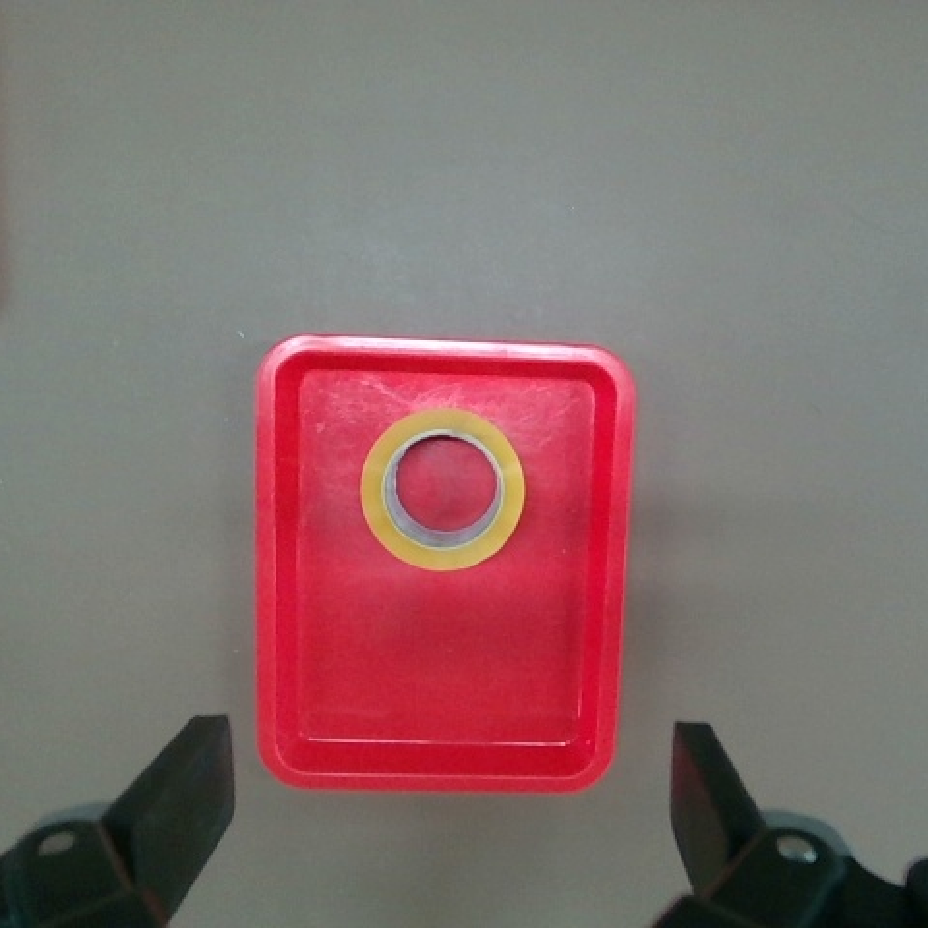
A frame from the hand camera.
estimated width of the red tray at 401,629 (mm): 264
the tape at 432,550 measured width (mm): 112
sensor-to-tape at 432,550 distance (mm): 514
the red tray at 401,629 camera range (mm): 572
